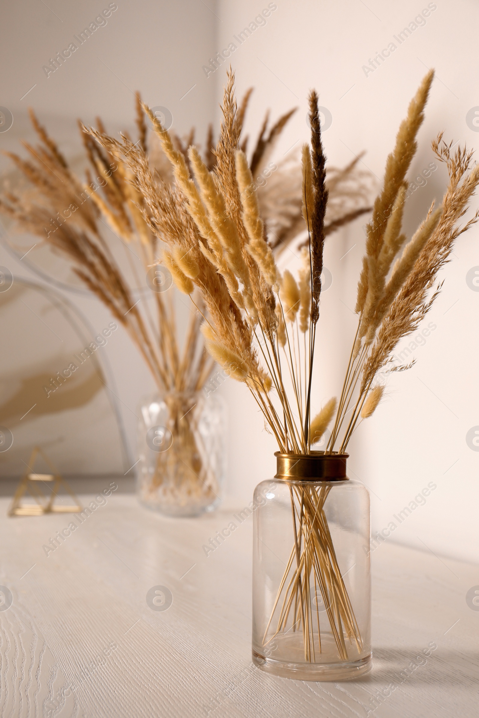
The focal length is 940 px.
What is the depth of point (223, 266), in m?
0.791
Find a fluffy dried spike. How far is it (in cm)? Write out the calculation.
Pixel: (393, 178)
Edges: (358, 311), (429, 70)
Span in the image = sqrt((429 - 358)^2 + (311 - 70)^2) = 251 px
Physical span: about 22.1 cm
Depth = focal length * physical span / span in the image = 940 * 22.1 / 251 = 82.8 cm
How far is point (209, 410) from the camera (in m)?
1.548
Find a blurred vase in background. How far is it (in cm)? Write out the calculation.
Pixel: (181, 452)
Edges: (177, 515), (185, 392)
Span in the image = sqrt((185 - 177)^2 + (515 - 392)^2) = 123 px
Physical span: about 20.2 cm
Depth = focal length * physical span / span in the image = 940 * 20.2 / 123 = 154.4 cm
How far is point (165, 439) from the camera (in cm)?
152.4
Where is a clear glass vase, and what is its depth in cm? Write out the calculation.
Pixel: (312, 570)
Edges: (310, 456), (314, 680)
Span in the image = sqrt((314 - 310)^2 + (680 - 456)^2) = 224 px
Physical span: about 19.0 cm
Depth = focal length * physical span / span in the image = 940 * 19.0 / 224 = 79.7 cm
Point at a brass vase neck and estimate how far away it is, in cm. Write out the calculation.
Pixel: (311, 467)
Edges: (276, 466), (345, 467)
Span in the image = sqrt((345 - 276)^2 + (467 - 466)^2) = 69 px
Physical span: about 5.8 cm
Depth = focal length * physical span / span in the image = 940 * 5.8 / 69 = 79.0 cm
